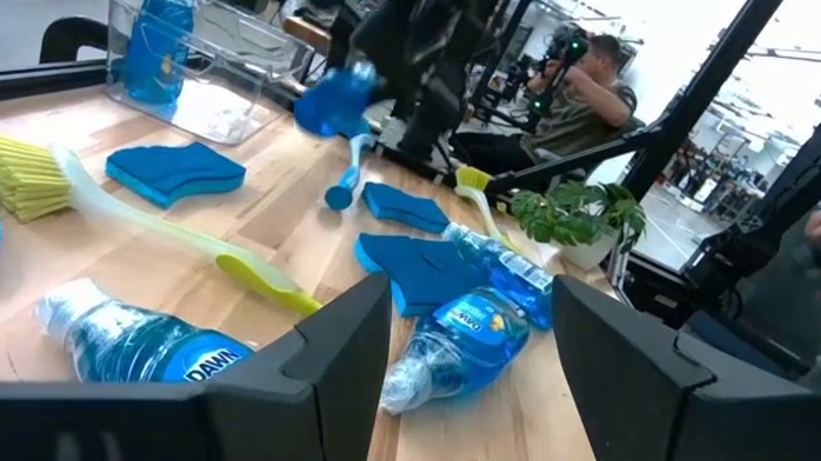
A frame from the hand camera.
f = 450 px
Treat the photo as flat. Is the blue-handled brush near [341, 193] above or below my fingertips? Above.
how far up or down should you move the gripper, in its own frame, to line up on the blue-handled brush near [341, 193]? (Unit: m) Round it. Down 0.09 m.
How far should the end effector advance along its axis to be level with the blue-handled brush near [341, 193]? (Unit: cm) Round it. 39 cm.
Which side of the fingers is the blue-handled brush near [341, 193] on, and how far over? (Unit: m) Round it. Left 0.12 m.
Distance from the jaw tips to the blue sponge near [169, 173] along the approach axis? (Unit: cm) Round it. 29 cm.
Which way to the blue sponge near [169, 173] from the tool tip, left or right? Left.
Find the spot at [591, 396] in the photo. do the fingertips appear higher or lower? Higher.
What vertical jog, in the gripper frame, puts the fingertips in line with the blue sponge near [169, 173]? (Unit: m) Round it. Down 0.04 m.
